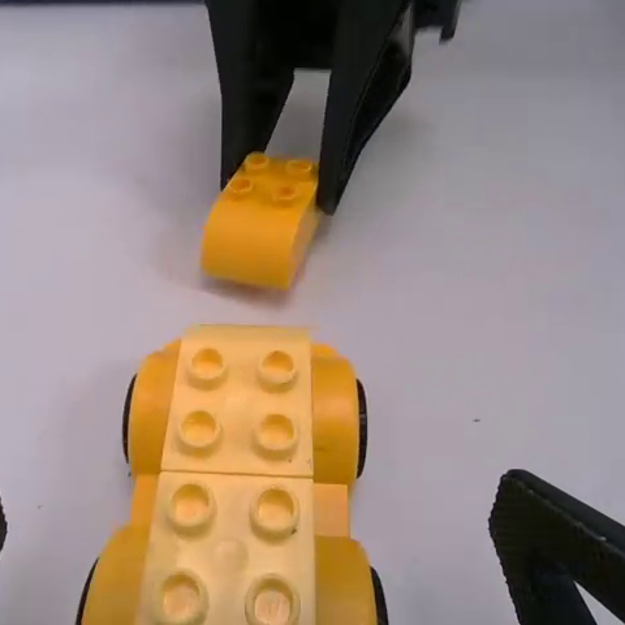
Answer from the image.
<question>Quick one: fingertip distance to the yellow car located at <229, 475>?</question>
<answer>Roughly 0.9cm</answer>
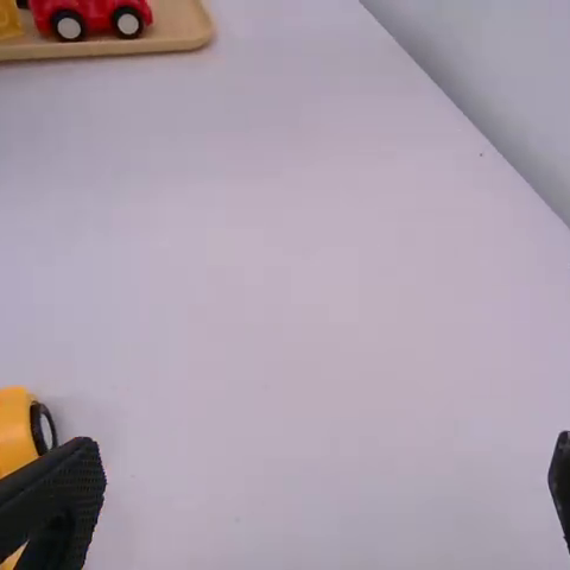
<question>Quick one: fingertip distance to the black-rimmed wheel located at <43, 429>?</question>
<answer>Roughly 17.7cm</answer>
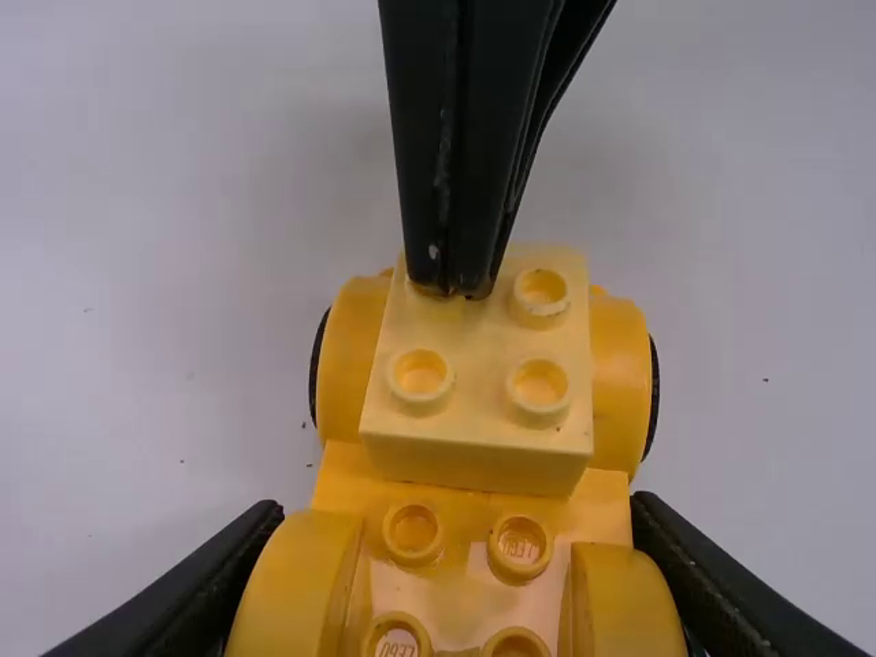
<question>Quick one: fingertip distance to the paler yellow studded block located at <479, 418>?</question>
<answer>Roughly 3.3cm</answer>
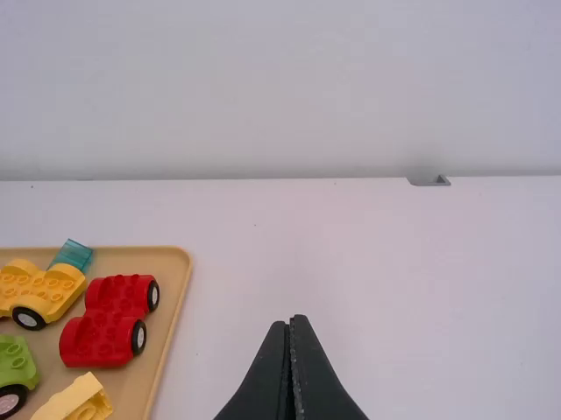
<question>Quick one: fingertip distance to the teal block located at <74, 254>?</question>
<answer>Roughly 36.3cm</answer>
